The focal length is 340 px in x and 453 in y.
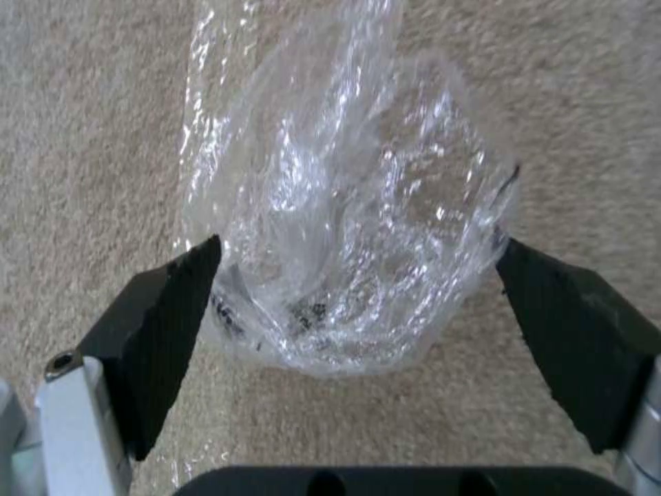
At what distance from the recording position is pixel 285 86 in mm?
165

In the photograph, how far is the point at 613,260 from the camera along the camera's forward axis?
0.133 m

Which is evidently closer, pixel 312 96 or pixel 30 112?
pixel 312 96

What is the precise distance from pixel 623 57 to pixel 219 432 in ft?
0.714

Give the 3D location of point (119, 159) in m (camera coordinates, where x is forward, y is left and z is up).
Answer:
(0.188, 0.119, 0.038)

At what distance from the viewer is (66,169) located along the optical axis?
195 mm

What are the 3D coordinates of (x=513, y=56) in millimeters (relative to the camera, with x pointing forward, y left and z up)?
(149, -82, 65)

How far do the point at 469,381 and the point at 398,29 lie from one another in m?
0.125

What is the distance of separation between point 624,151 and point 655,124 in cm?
1.4

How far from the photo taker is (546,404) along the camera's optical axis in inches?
5.21

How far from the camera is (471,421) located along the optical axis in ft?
0.451

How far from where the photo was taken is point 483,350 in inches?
5.49

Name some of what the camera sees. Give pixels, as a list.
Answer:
- crumpled clear plastic bag [344, 242]

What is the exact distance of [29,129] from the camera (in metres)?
0.204

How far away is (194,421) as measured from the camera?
0.162m

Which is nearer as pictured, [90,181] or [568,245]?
[568,245]
